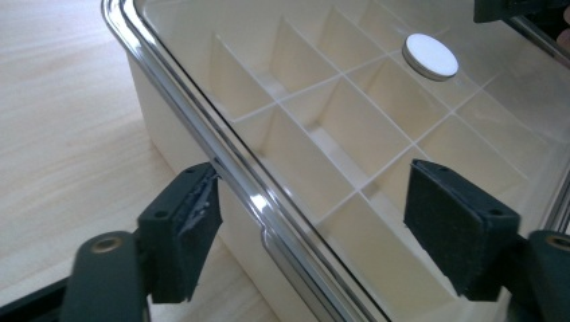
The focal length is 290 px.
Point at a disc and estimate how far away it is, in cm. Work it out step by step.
Pixel: (432, 57)
Opposite edges: (403, 44), (456, 71)
Size in the image = √((456 - 403)² + (71 - 44)²) = 59 px
Actual size ≈ 3.5 cm
Distance from the camera = focal length · actual size / size in the image = 290 · 3.5 / 59 = 17.2 cm
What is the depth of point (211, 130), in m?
0.10
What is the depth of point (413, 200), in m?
0.10
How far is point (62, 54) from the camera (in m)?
0.19
